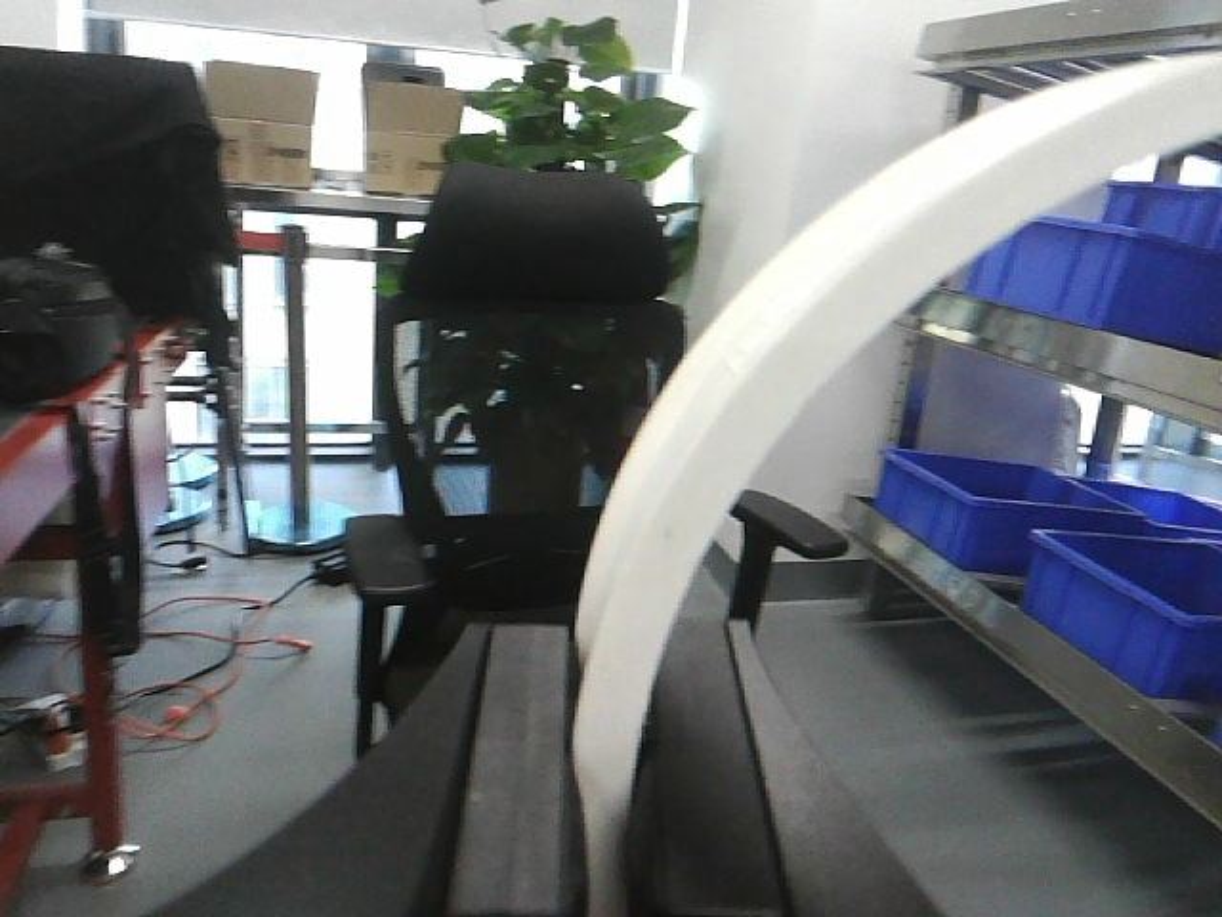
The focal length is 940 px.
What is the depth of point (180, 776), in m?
1.675
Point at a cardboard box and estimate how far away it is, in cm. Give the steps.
Position in the image: (260, 106)
Edge pixels: (255, 185), (262, 66)
Size in the image = √((262 − 255)² + (185 − 66)²) = 119 px
True size ≈ 27.8 cm
Distance = focal length × true size ÷ size in the image = 940 × 27.8 ÷ 119 = 219.6 cm
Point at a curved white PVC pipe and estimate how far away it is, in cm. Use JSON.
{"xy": [863, 262], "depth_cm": 7.8}
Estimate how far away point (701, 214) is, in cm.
262.4
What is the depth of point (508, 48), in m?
2.804
